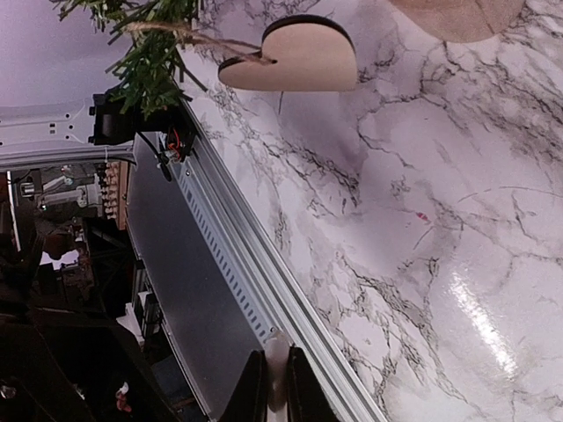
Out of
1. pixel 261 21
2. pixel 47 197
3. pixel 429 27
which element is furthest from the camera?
pixel 47 197

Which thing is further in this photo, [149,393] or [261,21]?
[261,21]

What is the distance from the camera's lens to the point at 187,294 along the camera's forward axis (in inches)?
21.38

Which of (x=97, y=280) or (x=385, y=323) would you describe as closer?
(x=385, y=323)

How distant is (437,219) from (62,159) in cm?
79.0

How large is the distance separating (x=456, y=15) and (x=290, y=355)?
0.176 m

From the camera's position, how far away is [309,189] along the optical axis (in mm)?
274

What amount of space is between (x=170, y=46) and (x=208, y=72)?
32.7 centimetres

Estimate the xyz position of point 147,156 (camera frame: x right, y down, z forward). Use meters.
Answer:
(-0.290, -0.121, 0.649)

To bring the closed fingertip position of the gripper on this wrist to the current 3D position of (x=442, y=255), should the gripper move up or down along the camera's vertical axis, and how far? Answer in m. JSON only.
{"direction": "up", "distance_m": 0.020}

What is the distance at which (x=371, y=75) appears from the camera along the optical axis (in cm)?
20.8

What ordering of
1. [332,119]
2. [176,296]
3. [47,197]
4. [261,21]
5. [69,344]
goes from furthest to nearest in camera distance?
1. [47,197]
2. [176,296]
3. [261,21]
4. [332,119]
5. [69,344]

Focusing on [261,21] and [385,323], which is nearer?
[385,323]

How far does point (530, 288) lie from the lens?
5.30 inches

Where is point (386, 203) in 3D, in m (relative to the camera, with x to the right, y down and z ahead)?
(0.083, -0.004, 0.214)

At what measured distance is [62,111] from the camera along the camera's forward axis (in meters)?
0.356

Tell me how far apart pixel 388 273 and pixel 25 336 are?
229 millimetres

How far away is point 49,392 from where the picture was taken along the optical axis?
0.073 m

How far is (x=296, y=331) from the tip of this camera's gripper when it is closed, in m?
0.234

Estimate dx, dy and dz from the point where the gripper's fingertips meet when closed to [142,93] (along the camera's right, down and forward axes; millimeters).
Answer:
(-53, -97, 12)

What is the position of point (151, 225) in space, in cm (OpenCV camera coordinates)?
(-28.4, 3.9, 66.6)

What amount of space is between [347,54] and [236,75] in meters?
0.056

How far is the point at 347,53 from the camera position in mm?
123

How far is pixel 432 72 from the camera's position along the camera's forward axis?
0.563ft

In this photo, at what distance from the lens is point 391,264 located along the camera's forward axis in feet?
0.709

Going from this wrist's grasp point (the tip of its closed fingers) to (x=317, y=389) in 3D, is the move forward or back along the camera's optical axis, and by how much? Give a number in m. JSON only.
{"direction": "back", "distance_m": 0.026}

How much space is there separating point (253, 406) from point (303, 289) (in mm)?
237
